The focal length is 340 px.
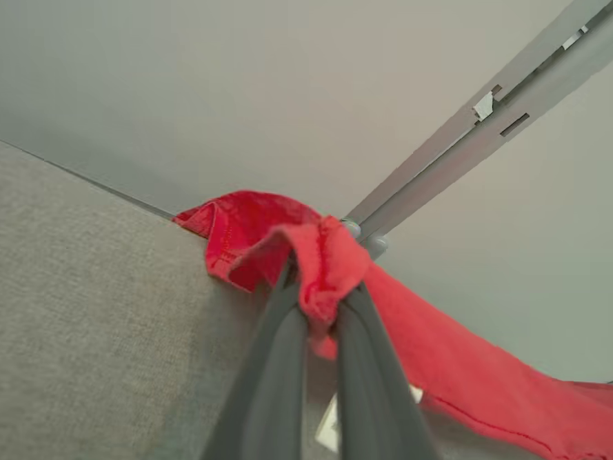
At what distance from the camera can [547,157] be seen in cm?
40.9

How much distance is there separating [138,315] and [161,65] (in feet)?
1.054

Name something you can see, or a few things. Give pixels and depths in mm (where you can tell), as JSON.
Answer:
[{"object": "garment", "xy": [488, 378]}, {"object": "grey metal rail", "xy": [523, 101], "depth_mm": 365}]

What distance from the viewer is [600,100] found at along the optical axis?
0.354m

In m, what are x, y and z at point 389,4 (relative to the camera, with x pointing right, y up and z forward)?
(0.079, 0.216, 0.310)

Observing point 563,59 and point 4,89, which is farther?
point 4,89

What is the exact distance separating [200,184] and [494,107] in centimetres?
39.1

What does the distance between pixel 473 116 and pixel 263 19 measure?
256 mm

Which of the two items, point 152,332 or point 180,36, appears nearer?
point 152,332

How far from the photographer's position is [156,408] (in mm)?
134

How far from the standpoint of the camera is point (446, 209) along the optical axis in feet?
1.584

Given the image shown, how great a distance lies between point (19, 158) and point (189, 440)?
6.56 inches

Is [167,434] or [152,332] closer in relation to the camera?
[167,434]

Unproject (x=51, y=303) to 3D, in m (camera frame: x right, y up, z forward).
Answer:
(-0.105, -0.030, 0.136)

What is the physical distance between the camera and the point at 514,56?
333 mm

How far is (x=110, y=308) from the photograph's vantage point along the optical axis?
14.9 cm

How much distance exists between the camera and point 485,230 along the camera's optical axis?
1.652 ft

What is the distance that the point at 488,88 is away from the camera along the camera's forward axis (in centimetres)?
35.8
